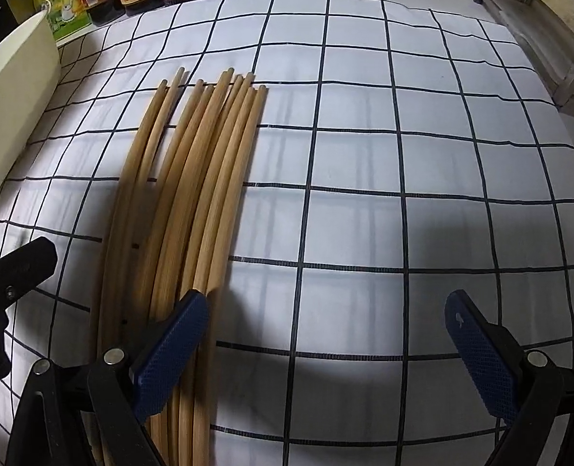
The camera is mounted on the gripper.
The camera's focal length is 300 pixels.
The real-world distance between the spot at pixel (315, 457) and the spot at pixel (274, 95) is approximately 19 centimetres.
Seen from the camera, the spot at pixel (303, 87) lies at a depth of 17 centimetres.
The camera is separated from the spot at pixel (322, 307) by 12 centimetres.
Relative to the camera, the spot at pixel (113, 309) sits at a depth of 13 centimetres.
